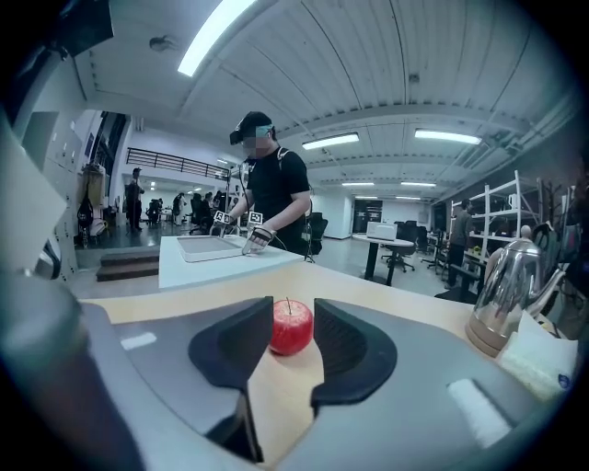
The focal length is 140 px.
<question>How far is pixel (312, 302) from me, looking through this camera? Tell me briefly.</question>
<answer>Roughly 0.31 metres from the viewpoint.</answer>
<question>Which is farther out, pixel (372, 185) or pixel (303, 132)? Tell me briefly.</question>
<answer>Pixel (372, 185) is more distant.</answer>
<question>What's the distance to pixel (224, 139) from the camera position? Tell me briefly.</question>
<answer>Maybe 2.79 metres.</answer>
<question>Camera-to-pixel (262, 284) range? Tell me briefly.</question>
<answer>It's about 0.38 metres away.</answer>
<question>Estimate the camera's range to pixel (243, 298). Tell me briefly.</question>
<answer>It's about 0.30 metres away.</answer>
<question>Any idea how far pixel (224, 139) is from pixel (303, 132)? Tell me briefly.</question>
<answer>I'd say 1.93 metres.</answer>
